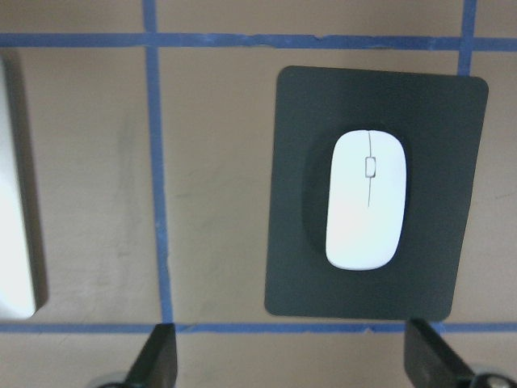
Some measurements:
Can the hand, opened 120 mm, get around the mouse at <367, 189>? Yes or no? yes
What does the mouse at <367, 189> measure lengthwise? Answer in a sentence. The true length of the mouse at <367, 189>, not its pixel size, is 110 mm.
